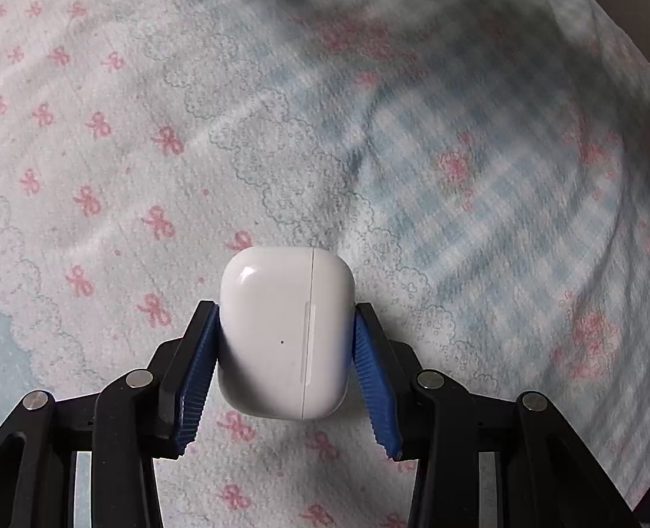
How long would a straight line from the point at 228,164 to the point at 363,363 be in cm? approx. 10.0cm
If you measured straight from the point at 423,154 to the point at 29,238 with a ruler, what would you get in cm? approx. 19.4cm
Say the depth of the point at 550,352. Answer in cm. approx. 15.4cm
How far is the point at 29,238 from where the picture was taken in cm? approx. 13.2cm
